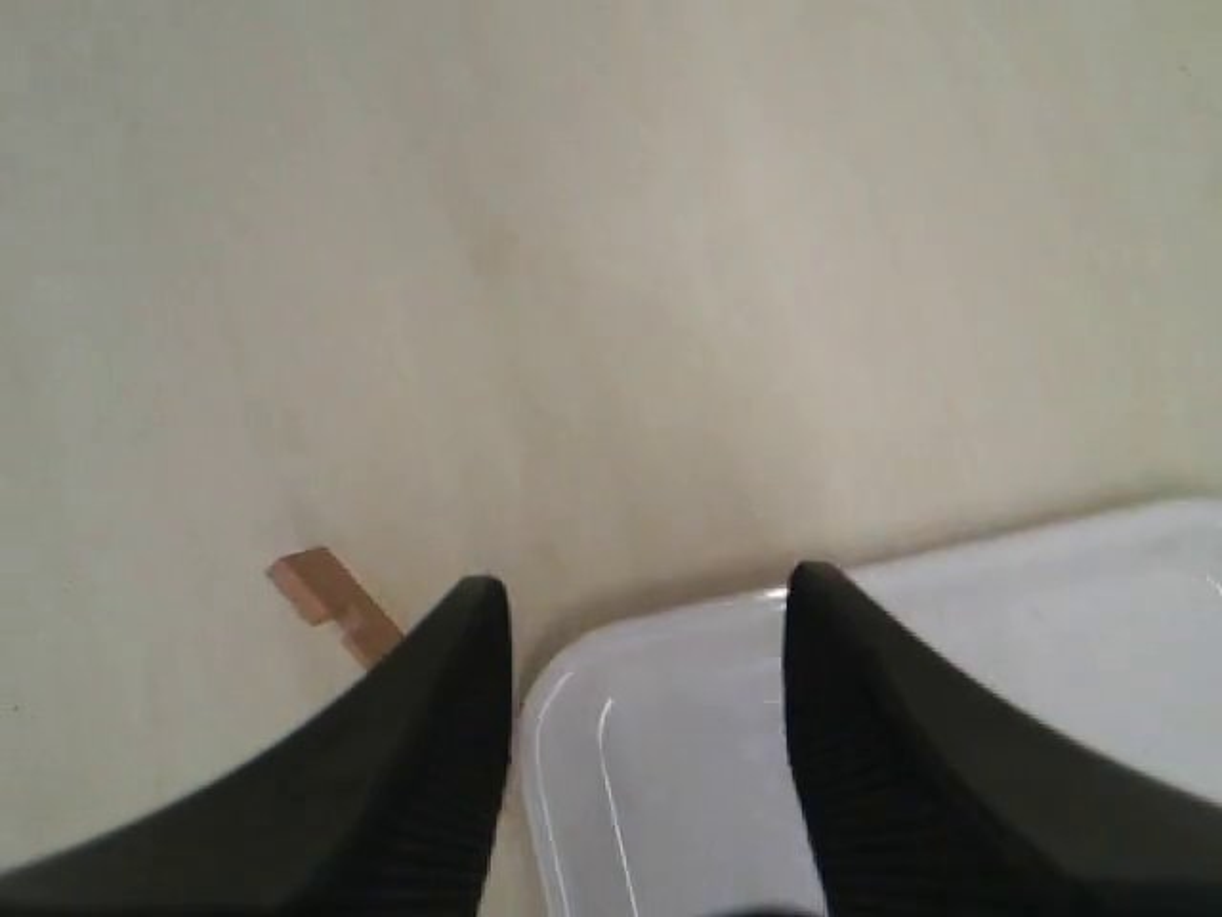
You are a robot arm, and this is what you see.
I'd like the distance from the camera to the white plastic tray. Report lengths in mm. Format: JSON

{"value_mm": 236}

